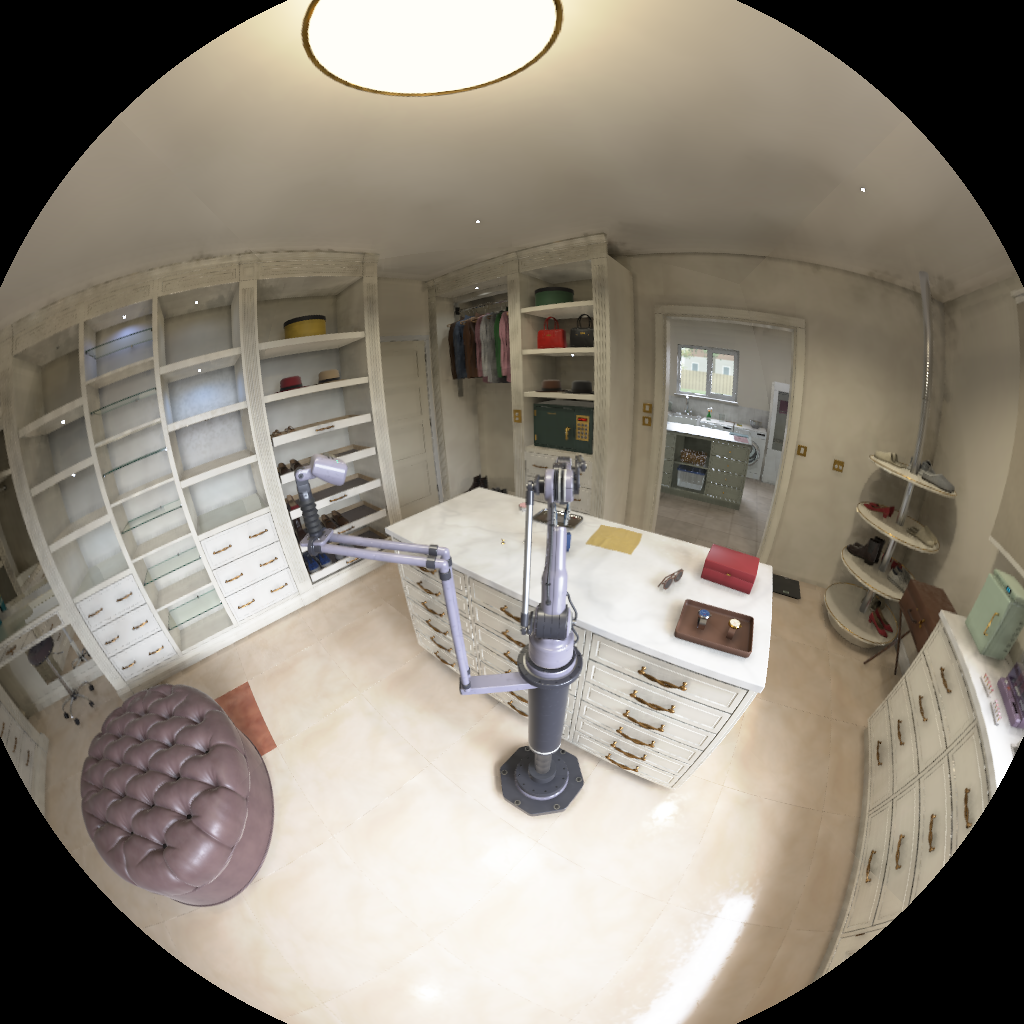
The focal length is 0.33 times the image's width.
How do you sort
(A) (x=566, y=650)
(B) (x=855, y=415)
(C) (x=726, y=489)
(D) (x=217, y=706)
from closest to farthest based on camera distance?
(A) (x=566, y=650)
(D) (x=217, y=706)
(B) (x=855, y=415)
(C) (x=726, y=489)

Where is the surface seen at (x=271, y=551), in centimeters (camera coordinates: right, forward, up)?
(-177.6, 203.9, -29.2)

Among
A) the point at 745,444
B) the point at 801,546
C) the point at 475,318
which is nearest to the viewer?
the point at 801,546

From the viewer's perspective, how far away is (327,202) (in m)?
1.062

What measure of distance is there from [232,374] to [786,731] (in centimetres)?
439.2

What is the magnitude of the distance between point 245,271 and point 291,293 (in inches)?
25.28

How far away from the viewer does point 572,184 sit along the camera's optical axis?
46.71 inches

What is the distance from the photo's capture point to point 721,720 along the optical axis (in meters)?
0.736

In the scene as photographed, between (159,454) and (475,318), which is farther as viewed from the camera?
(475,318)

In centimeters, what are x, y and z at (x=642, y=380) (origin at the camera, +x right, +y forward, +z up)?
(115.5, 267.6, 116.4)

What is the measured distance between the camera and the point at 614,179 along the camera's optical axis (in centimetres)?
108.3

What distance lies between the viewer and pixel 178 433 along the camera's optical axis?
5.289 feet

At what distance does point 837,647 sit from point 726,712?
1.921 m

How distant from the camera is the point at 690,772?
870 millimetres

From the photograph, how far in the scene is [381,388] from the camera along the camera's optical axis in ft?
8.113

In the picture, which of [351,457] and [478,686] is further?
[351,457]

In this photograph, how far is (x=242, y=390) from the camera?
171.2 centimetres

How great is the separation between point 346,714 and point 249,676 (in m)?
0.847

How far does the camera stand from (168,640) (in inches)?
54.10

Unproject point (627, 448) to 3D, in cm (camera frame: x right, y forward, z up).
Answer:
(104.8, 290.1, 57.6)

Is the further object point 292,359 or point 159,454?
point 292,359

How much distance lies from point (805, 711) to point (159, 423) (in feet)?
14.711

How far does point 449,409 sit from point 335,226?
2.415 meters
